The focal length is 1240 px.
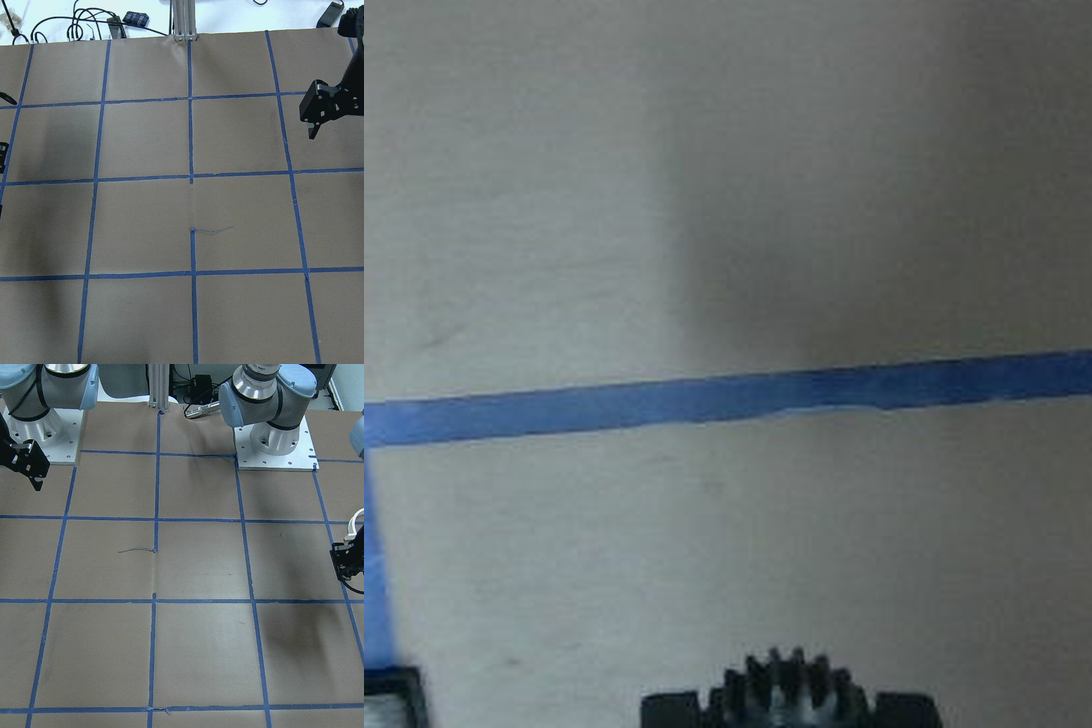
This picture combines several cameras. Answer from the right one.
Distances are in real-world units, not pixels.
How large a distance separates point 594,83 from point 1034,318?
4.23 inches

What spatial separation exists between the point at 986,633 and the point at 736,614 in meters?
0.057

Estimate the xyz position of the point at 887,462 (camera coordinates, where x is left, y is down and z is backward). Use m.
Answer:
(-0.035, 0.022, -0.276)

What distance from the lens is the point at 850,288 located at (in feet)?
0.883

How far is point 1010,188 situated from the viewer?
26.4 cm

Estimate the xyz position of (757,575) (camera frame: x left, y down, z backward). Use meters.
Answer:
(-0.007, 0.048, -0.282)

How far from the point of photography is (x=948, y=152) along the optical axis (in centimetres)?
26.3

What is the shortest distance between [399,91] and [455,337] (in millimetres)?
54

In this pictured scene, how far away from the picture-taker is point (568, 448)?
0.277m

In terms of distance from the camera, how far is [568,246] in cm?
26.8

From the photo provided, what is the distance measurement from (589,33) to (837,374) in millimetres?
91

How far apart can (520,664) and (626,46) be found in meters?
0.142

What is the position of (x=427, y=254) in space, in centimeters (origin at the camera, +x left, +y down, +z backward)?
(6.6, -2.4, -26.9)

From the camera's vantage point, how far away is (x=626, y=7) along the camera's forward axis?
25.8 cm

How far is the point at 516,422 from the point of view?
0.904ft

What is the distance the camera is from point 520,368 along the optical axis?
274mm

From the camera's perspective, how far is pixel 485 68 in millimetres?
261
